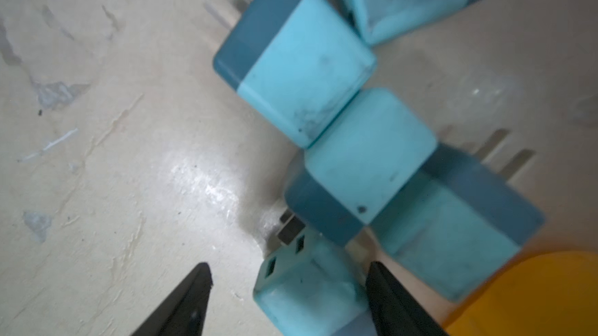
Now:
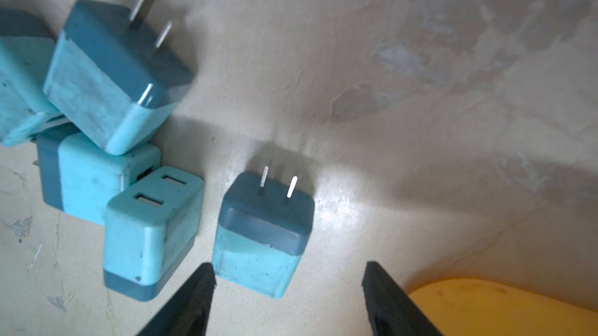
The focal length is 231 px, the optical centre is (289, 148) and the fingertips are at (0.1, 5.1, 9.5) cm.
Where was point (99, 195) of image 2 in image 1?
[316, 83]
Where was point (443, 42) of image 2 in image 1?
out of view
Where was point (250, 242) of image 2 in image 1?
[472, 218]
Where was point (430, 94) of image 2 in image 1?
out of view
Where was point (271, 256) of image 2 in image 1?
[490, 243]
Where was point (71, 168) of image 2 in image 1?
[305, 29]
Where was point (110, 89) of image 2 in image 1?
out of view
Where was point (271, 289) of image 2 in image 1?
[458, 289]
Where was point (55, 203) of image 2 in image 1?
[232, 67]
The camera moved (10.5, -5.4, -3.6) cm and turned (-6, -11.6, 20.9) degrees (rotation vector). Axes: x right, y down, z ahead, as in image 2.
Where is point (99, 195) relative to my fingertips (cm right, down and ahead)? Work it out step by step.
Same point in image 1: (316, 83)
Lens distortion: small
With the camera's turn undone = (316, 83) rotated by (6, 11.6, -20.9) degrees = (334, 39)
Parallax in x = 334 − 99 = 235 px
Pixels from centre = 334 − 289 = 45 px
Depth = (focal length × move right − pixels from centre × move ahead) / parallax = (231 × 10.5 − 45 × (-3.6)) / 235 = (2425.5 − (-162)) / 235 = 2587.5 / 235 = 11.0 cm
Right of the camera = (x − centre x) × depth / focal length = (99 − 289) × 11.0 / 231 = -9.0 cm
Down from the camera = (y − centre y) × depth / focal length = (195 − 148) × 11.0 / 231 = 2.2 cm
From the fingertips = (right, down, depth) − fingertips = (-9.0, 2.2, 11.0) − (0.1, 5.1, 9.5) = (-9.1, -2.9, 1.5) cm
Between the fingers? no
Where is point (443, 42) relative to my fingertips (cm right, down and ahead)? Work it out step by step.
Same point in image 1: out of view, so can't triangulate
Depth ≈ 9.0 cm
Right of the camera ≈ 6.0 cm
Down from the camera ≈ -3.9 cm
From the fingertips = (right, down, depth) − fingertips = (6.0, -3.9, 9.0) − (0.1, 5.1, 9.5) = (5.9, -9.0, -0.5) cm
Between the fingers? no
